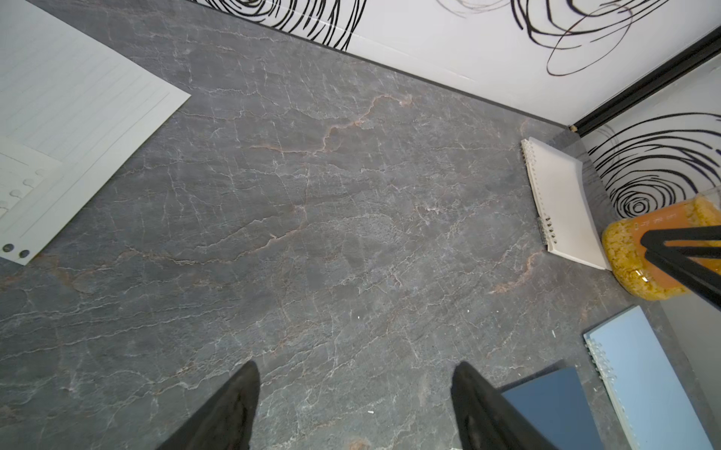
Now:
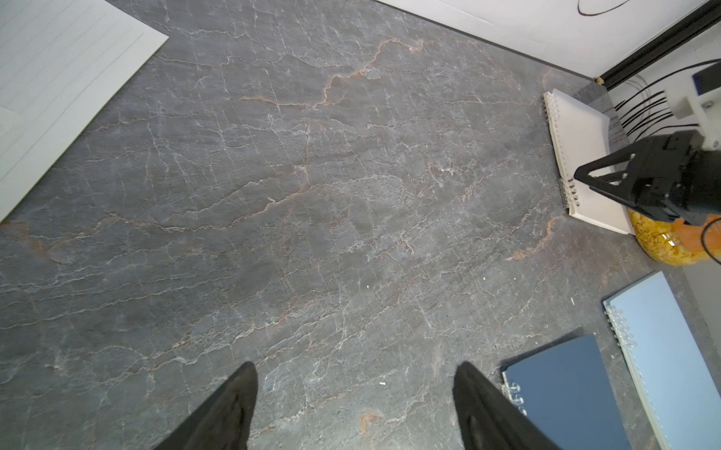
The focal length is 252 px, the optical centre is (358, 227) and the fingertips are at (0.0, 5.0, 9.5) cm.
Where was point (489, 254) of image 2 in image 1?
[472, 288]
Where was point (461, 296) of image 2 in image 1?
[446, 327]
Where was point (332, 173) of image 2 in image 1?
[329, 212]
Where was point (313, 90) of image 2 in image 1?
[313, 139]
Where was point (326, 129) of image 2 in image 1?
[324, 173]
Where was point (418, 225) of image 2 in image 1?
[406, 260]
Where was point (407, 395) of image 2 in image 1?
[394, 424]
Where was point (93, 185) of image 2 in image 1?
[117, 222]
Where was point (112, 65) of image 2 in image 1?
[142, 119]
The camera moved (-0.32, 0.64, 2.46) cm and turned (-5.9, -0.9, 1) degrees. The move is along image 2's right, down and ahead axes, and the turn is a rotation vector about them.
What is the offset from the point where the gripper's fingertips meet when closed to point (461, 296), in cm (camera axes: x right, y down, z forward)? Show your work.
Same point in image 1: (446, 327)
Lens distortion: small
With the camera's turn undone = (446, 327) rotated by (5.9, 0.9, -1) degrees = (449, 297)
Disparity in x = 449 - 461 = -12 px
Pixels from centre = 449 - 358 = 91 px
Depth = (focal length * move right - pixels from centre * move ahead) / disparity = (252 * (-0.32) - 91 * 2.46) / (-12) = (-80.64 - 223.86) / (-12) = -304.5 / (-12) = 25.4 cm
Right of the camera ~ 10.4 cm
Down from the camera ~ 6.5 cm
From the fingertips = (right, down, depth) - fingertips = (10.4, 6.5, 25.4) - (0.0, 5.0, 9.5) = (10.4, 1.5, 15.9) cm
Between the fingers? no
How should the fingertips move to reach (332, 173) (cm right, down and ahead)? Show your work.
Same point in image 1: (329, 212)
Lens distortion: small, but non-square pixels can throw off triangulation
Depth by eye ~ 23.6 cm
Right of the camera ~ -2.4 cm
Down from the camera ~ -4.7 cm
From the fingertips = (right, down, depth) - fingertips = (-2.4, -4.7, 23.6) - (0.0, 5.0, 9.5) = (-2.4, -9.7, 14.1) cm
Between the fingers? no
